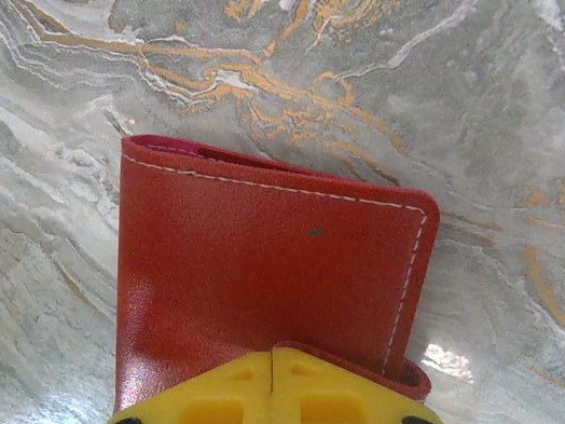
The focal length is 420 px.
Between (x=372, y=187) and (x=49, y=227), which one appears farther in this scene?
(x=49, y=227)

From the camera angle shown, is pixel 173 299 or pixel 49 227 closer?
pixel 173 299

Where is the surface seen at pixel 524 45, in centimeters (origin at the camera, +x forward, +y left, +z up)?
(8.4, -4.7, 3.3)

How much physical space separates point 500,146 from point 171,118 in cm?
7.8

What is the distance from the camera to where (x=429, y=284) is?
10.1cm

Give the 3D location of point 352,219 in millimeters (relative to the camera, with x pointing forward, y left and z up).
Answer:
(86, -14, -2)

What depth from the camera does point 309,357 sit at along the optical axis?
0.283 feet

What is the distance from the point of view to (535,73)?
0.084 meters

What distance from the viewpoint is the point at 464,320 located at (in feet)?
0.332

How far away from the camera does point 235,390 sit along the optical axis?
0.239 ft

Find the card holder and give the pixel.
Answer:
(265, 265)

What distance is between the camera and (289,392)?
0.235 ft

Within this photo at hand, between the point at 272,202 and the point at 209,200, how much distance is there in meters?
0.014

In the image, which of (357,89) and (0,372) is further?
(0,372)

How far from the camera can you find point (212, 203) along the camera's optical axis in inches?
3.56

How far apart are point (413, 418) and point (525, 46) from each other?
0.072m

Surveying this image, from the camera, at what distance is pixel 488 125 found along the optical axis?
3.51 inches

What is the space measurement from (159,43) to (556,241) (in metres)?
0.103
